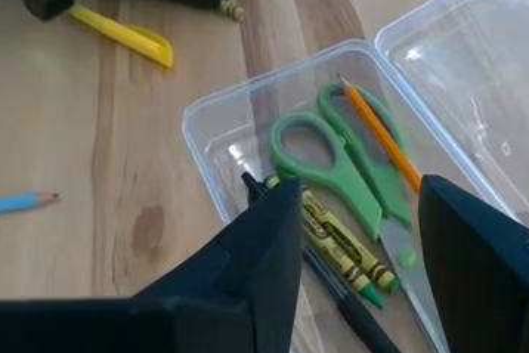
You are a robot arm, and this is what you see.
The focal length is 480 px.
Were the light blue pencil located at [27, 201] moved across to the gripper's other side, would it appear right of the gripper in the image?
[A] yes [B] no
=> [A]
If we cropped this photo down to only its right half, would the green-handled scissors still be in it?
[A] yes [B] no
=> [A]
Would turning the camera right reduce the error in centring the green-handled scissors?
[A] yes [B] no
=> [A]
